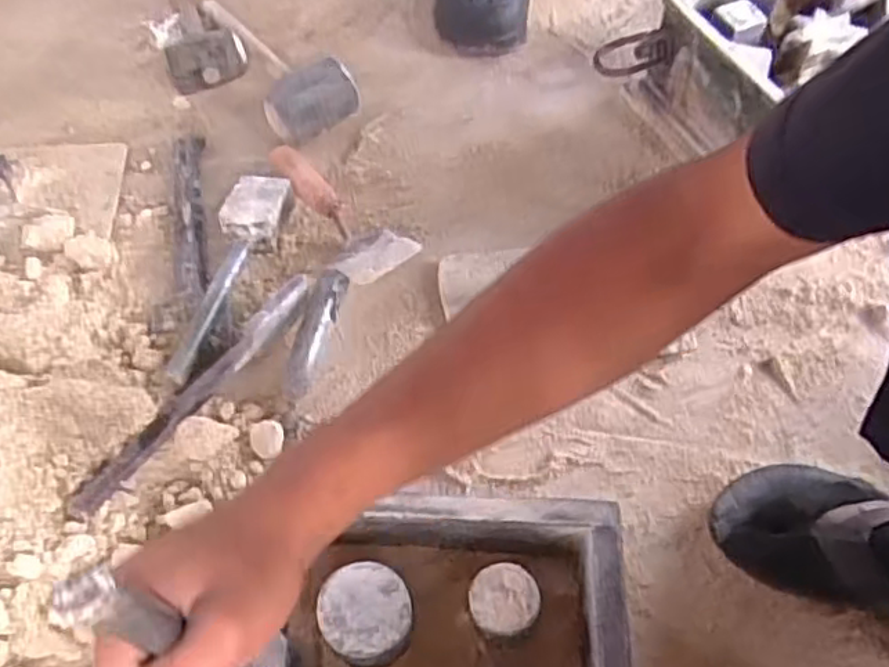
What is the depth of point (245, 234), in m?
0.777
